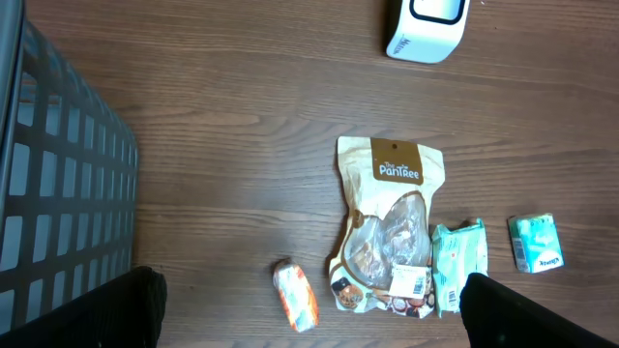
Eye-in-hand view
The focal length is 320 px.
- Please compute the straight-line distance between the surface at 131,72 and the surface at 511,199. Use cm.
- 55.4 cm.
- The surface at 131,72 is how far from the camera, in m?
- 0.397 m.
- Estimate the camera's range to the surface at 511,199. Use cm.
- 45.9 cm.
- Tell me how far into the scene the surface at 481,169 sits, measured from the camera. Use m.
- 0.457 m.
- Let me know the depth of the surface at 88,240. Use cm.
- 23.3 cm.
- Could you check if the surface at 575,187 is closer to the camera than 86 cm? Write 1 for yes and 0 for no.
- 1
